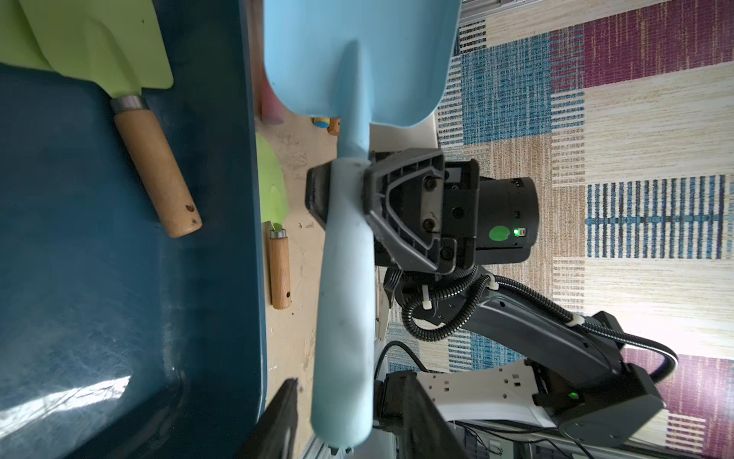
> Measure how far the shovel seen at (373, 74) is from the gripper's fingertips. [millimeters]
Looks like 106 millimeters.
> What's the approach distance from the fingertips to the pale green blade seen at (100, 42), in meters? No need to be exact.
0.12 meters along the approach axis.
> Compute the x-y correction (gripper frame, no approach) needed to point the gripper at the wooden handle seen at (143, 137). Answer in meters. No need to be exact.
The gripper should go 0.14 meters left and 0.06 meters up.
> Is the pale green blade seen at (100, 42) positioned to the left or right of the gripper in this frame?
Left!
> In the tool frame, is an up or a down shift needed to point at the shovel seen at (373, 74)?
To aim directly at the shovel seen at (373, 74), the end effector must shift, in its own frame, up.
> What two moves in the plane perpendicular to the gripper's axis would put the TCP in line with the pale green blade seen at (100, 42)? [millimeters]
You'd move 153 millimeters left and 109 millimeters up.
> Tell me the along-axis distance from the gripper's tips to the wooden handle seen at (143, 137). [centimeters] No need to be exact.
Approximately 11 centimeters.
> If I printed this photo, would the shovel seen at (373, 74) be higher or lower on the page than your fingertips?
The shovel seen at (373, 74) is higher in the photo.
